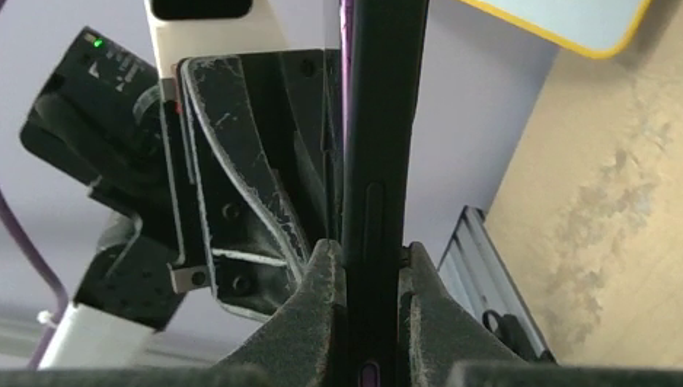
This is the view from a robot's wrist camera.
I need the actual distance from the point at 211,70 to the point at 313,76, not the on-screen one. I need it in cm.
4.0 cm
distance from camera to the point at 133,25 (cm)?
64.6 cm
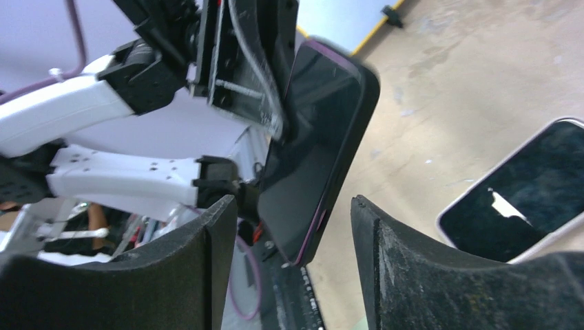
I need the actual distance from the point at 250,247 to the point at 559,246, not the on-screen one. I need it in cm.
44.6 cm
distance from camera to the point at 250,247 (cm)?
55.7 cm
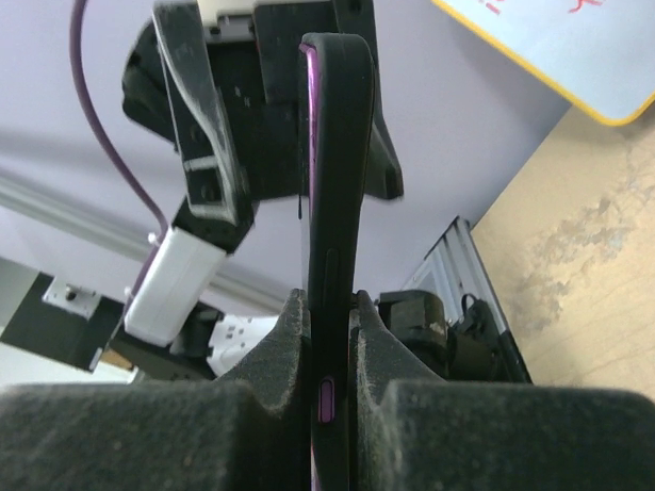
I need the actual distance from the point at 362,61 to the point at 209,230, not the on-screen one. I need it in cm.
31.8 cm
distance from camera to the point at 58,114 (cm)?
68.2 cm
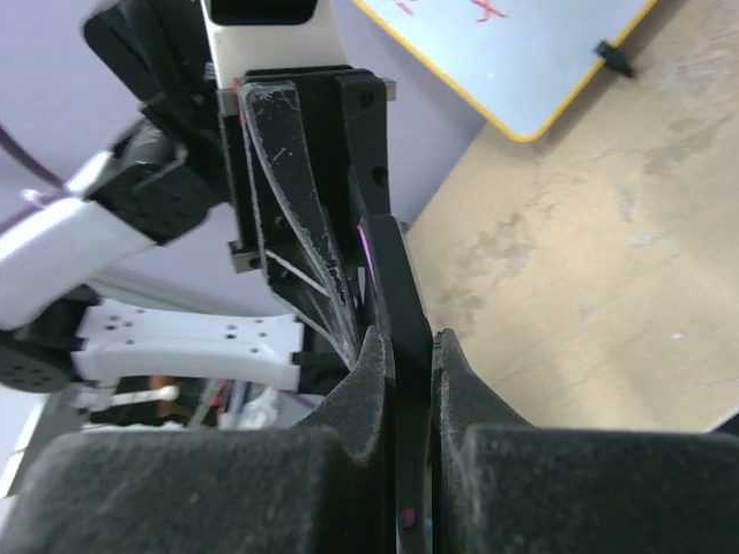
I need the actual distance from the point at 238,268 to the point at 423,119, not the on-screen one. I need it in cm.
49.4 cm
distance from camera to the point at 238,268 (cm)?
25.7 cm
